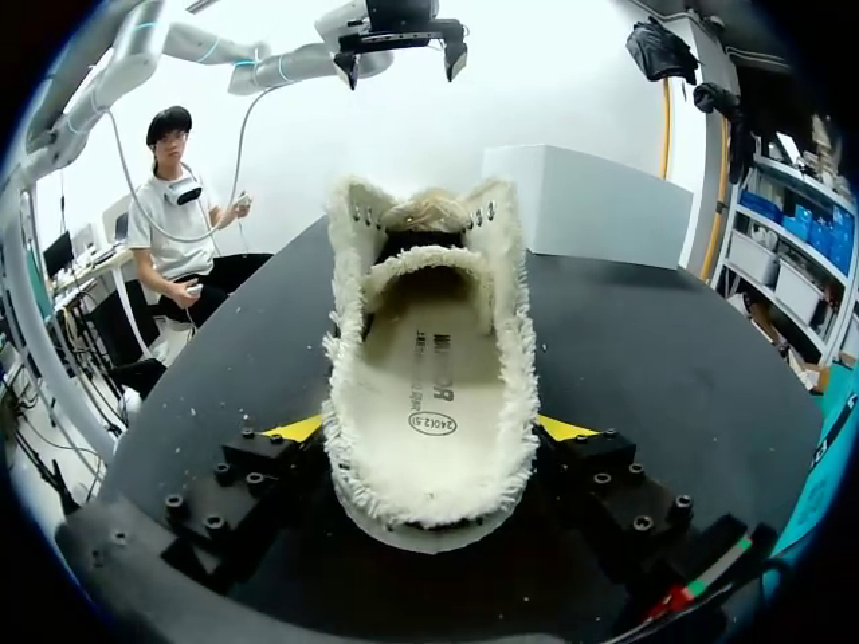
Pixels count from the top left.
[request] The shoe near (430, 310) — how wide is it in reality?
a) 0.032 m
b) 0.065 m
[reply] b
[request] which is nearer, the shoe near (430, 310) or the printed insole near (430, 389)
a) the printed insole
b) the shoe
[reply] a
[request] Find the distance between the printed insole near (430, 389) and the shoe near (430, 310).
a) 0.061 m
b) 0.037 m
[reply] a
